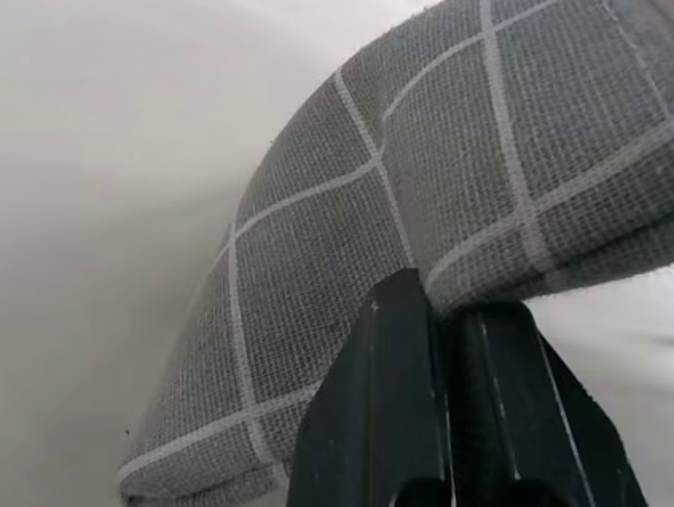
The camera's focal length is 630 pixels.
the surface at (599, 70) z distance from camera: 0.078 meters
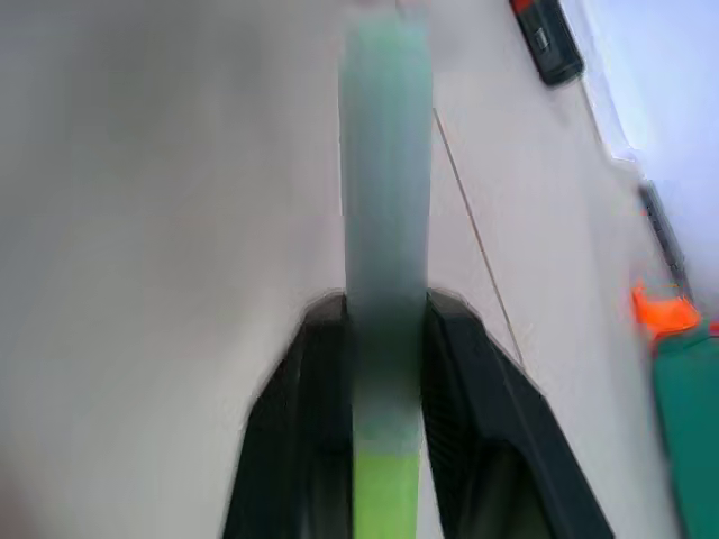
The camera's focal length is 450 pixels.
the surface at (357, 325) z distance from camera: 0.083 meters
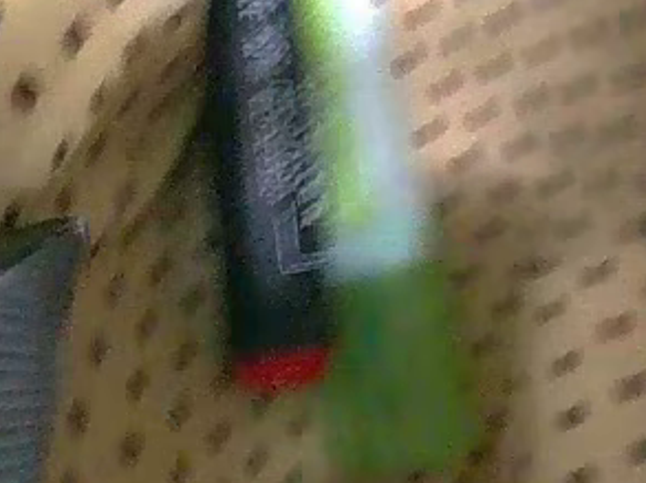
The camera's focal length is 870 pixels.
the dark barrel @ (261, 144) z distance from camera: 0.134 meters
